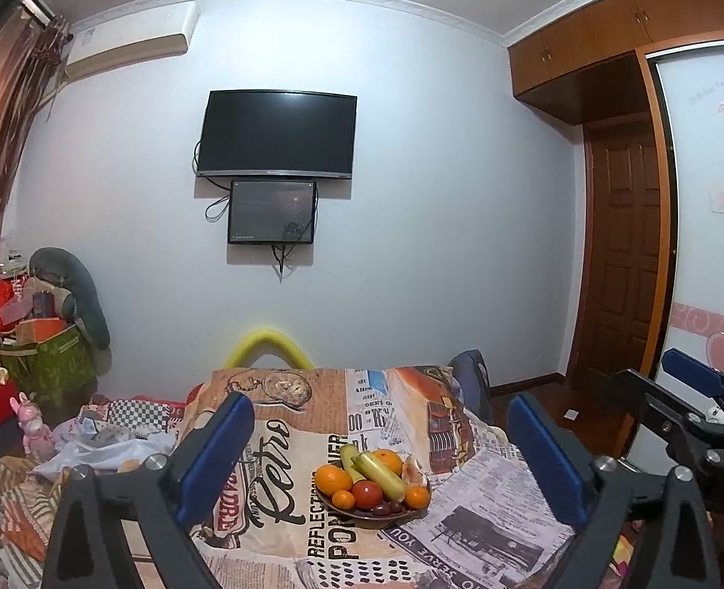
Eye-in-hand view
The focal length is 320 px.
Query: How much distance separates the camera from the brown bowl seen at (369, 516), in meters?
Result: about 0.386 m
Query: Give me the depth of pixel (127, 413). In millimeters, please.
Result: about 735 mm
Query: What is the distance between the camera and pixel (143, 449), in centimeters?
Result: about 53.5 cm
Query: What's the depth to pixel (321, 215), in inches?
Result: about 57.6 in
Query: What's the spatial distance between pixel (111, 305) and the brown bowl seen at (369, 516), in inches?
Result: about 60.8 in
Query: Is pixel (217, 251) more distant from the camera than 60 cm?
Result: yes
